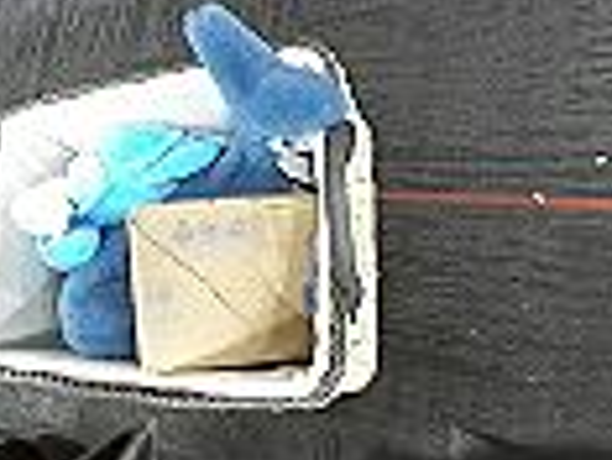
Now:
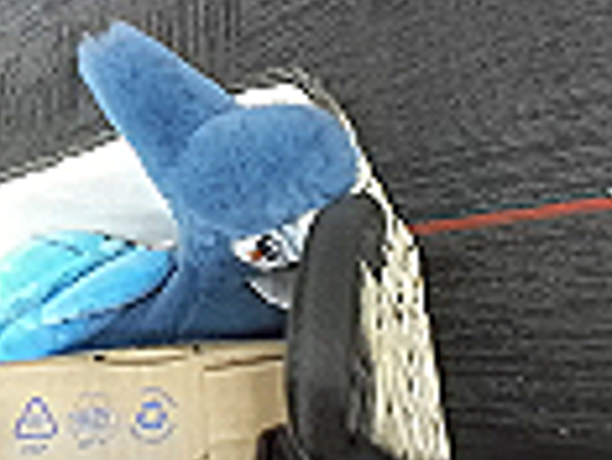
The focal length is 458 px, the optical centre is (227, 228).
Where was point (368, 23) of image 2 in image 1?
[406, 40]
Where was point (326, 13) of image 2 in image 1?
[375, 22]
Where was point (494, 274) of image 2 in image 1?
[454, 232]
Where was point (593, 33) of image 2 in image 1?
[552, 90]
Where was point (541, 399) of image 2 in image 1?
[464, 313]
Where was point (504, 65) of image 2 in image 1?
[492, 95]
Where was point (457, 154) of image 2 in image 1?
[447, 150]
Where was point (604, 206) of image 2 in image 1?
[529, 202]
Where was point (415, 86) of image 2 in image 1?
[430, 96]
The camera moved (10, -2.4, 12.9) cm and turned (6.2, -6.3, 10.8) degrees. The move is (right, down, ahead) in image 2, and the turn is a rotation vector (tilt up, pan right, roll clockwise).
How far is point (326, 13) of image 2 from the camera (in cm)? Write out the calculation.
Same point in image 1: (375, 22)
Lens distortion: small
Corrected for the turn = (375, 22) rotated by (-6.2, 6.3, -10.8) degrees = (387, 44)
Disparity in x = 387 - 326 = 61 px
Pixels from centre = 387 - 227 = 160 px
Depth = (focal length * move right - pixels from centre * move ahead) / disparity = (458 * 10 - 160 * 12.9) / 61 = (4580 - 2064) / 61 = 2516 / 61 = 41.2 cm
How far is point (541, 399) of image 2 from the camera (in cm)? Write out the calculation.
Same point in image 1: (464, 313)
Lens distortion: small
Corrected for the turn = (464, 313) rotated by (-6.2, 6.3, -10.8) degrees = (556, 317)
Disparity in y = 317 - 399 = -82 px
Pixels from centre = 317 - 228 = 89 px
Depth = (focal length * move down - pixels from centre * move ahead) / disparity = (458 * (-2.4) - 89 * 12.9) / (-82) = (-1099.2 - 1148.1) / (-82) = -2247.3 / (-82) = 27.4 cm
